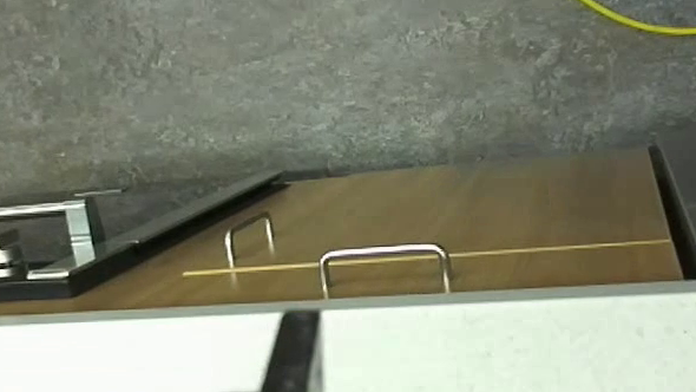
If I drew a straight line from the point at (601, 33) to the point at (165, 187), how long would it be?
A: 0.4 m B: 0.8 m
B
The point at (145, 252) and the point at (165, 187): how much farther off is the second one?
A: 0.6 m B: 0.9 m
A
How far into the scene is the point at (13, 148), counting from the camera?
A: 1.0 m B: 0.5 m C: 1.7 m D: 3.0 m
C
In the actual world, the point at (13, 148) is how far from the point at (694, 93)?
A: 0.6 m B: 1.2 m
B
